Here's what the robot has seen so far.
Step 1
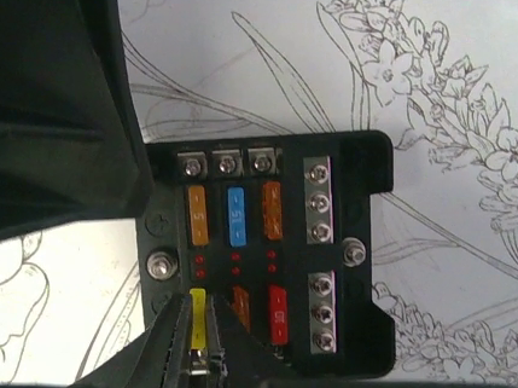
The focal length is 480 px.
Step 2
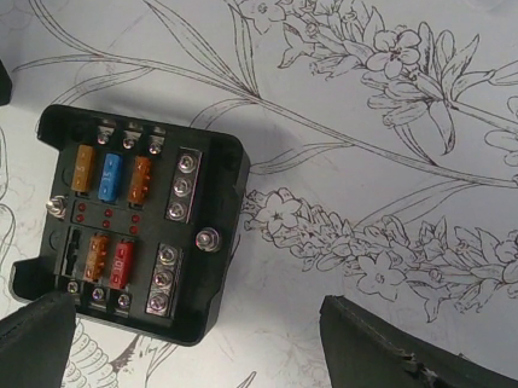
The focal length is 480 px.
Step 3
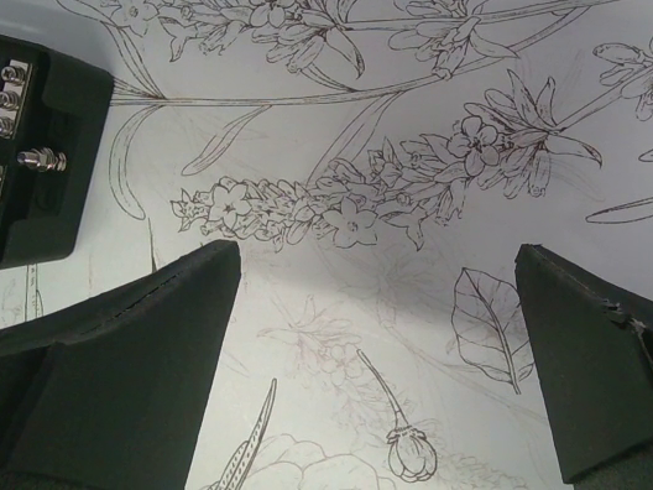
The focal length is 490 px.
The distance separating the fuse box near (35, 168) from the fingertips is 5.5 inches.
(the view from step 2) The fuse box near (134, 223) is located 2.5 inches from the end effector's fingertips.
